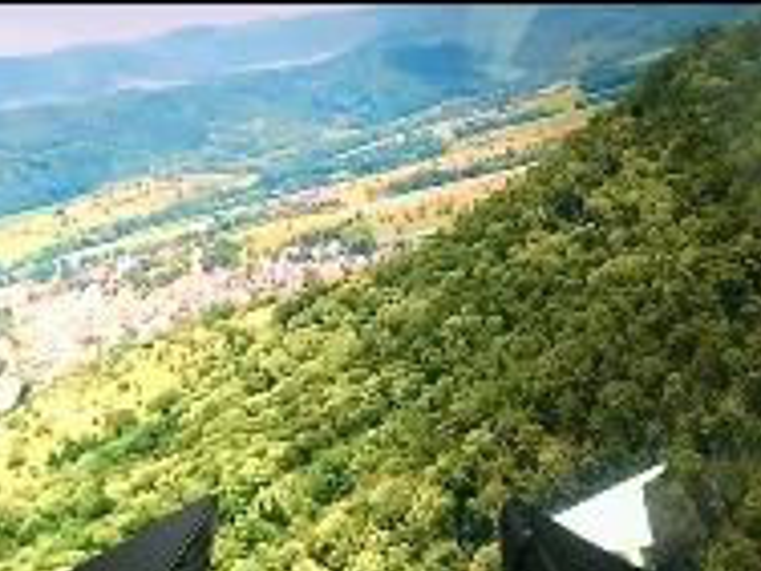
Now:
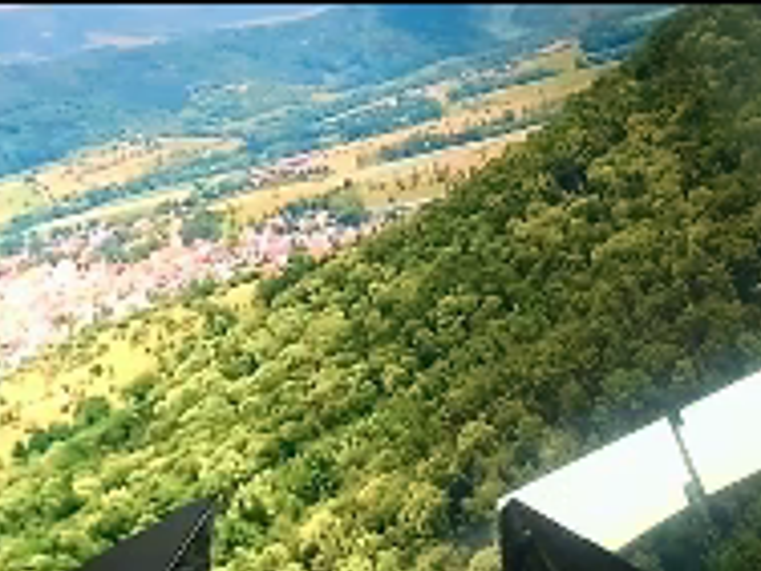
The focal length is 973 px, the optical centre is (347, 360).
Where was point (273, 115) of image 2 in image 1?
[287, 152]
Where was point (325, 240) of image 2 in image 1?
[337, 268]
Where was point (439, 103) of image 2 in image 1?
[443, 140]
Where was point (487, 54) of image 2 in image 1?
[490, 95]
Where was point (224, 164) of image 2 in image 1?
[241, 197]
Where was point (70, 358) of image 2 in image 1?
[100, 375]
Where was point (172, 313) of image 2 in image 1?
[194, 334]
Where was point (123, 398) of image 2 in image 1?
[149, 412]
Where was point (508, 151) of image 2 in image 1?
[509, 185]
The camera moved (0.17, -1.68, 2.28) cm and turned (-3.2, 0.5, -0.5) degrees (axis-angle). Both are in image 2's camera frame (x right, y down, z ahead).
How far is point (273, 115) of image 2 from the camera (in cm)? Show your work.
Match in image 1: (287, 152)
Lens distortion: small
Corrected for the turn = (287, 152) rotated by (3.2, -0.5, 0.5) degrees = (280, 94)
Parallax in y = 94 − 115 = -21 px
Pixels from centre = 94 − 360 = -266 px
Depth = (focal length × move down − pixels from centre × move ahead) ÷ parallax = (973 × (-1.68) − (-266) × 2.28) ÷ (-21) = (-1634.64 − (-606.48)) ÷ (-21) = -1028.16 ÷ (-21) = 49.0 cm
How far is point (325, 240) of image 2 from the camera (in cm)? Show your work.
Match in image 1: (337, 268)
Lens distortion: small
Corrected for the turn = (337, 268) rotated by (3.2, -0.5, 0.5) degrees = (329, 213)
Parallax in y = 213 − 240 = -27 px
Pixels from centre = 213 − 360 = -147 px
Depth = (focal length × move down − pixels from centre × move ahead) ÷ parallax = (973 × (-1.68) − (-147) × 2.28) ÷ (-27) = (-1634.64 − (-335.16)) ÷ (-27) = -1299.48 ÷ (-27) = 48.1 cm
